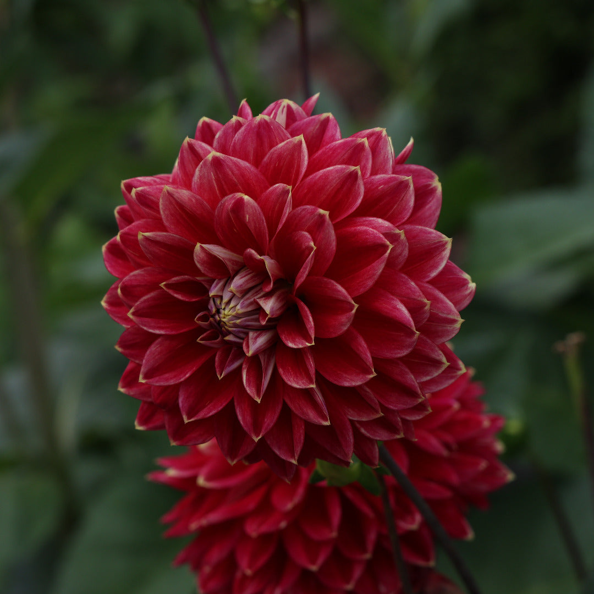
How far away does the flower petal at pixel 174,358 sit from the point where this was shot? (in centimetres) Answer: 27.2 centimetres.
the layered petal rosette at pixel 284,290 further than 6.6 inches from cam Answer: Yes.
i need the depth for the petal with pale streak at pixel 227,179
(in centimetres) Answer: 26.7 centimetres.
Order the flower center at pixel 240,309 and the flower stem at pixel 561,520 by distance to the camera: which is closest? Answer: The flower center.
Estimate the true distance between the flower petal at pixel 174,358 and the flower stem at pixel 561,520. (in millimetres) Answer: 166 millimetres.
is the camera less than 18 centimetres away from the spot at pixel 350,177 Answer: No.
